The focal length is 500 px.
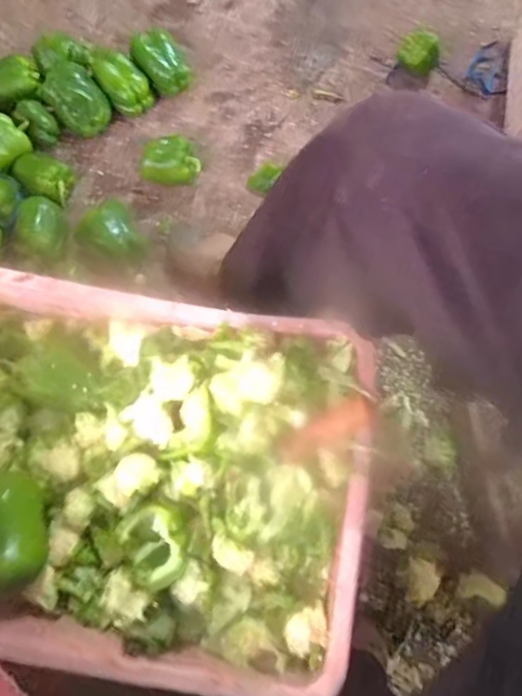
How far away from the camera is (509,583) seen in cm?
72.9

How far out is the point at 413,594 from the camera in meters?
0.744

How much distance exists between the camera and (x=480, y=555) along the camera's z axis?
29.38 inches

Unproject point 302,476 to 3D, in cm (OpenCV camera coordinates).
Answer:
(4.1, 12.4, 51.2)

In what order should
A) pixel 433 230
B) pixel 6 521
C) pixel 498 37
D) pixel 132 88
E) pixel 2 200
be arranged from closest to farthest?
1. pixel 433 230
2. pixel 6 521
3. pixel 2 200
4. pixel 132 88
5. pixel 498 37

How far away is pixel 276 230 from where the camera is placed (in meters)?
0.482

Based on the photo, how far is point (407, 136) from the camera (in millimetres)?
309

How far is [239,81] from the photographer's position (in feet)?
3.111

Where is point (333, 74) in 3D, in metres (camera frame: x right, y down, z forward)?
(0.148, -0.561, 0.962)

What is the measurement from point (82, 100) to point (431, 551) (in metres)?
0.933

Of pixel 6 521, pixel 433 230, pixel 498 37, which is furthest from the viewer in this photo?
pixel 498 37

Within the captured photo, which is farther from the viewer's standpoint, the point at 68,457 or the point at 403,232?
the point at 68,457

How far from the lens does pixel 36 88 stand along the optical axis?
0.847 meters

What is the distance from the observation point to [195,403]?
532 mm

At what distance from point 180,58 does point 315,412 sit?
29.25 inches

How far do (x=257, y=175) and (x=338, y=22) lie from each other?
0.442 metres

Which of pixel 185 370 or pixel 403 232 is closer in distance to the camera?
pixel 403 232

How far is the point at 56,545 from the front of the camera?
54.7cm

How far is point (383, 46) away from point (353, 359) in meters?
0.821

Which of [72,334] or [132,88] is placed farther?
[132,88]

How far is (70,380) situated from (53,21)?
84.9 cm

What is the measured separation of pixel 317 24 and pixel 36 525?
1.051 metres

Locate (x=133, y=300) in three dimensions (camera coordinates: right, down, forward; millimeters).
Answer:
(-141, -55, 547)
